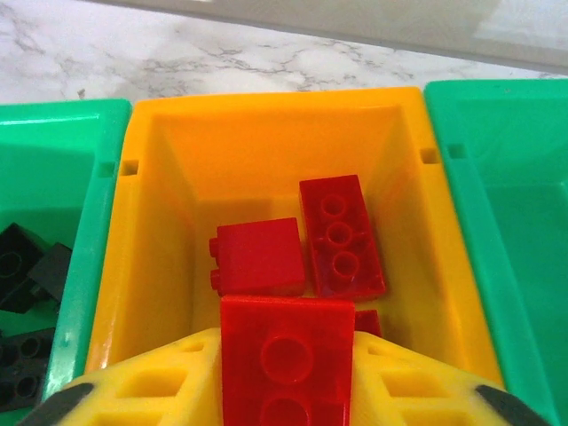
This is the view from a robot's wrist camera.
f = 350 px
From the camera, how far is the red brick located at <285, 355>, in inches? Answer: ~2.9 in
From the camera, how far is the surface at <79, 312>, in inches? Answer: ~4.3 in
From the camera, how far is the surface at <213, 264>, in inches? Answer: ~7.6 in
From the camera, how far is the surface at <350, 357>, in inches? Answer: ~2.9 in
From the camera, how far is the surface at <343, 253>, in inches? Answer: ~6.6 in
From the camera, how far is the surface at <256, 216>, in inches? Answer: ~8.0 in
